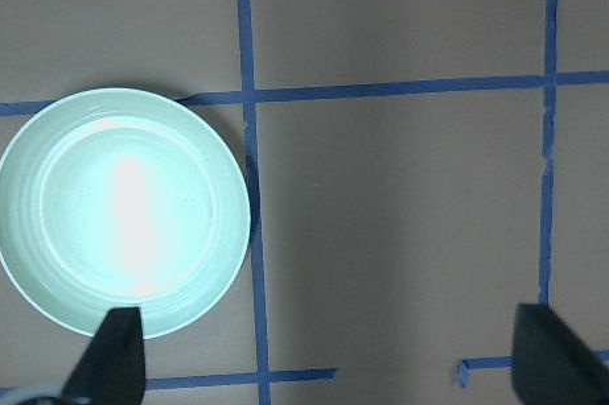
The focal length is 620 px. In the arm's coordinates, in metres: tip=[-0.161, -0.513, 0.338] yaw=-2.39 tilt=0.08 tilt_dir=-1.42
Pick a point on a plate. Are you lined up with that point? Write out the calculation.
Plate: at (120, 198)
Going straight down, the gripper lands at: (286, 164)
Error right in the picture ≈ -0.131 m
Error up in the picture ≈ -0.025 m
Picture right, in the arm's axes = (cos(yaw), sin(yaw)) = (cos(-2.39), sin(-2.39)) = (-0.731, -0.683)
Picture up, in the arm's axes = (-sin(yaw), cos(yaw)) = (0.683, -0.731)
Move = error right × picture right + error up × picture up = -0.131 × (-0.731, -0.683) + (-0.025) × (0.683, -0.731) = (0.079, 0.108) m
New position = tip + move = (-0.161, -0.513) + (0.079, 0.108) = (-0.082, -0.405) m
Distance to move = √(0.079² + 0.108²) = 0.134 m
Lined up (within 0.02 m)? 0.134 ≥ 0.02, so no
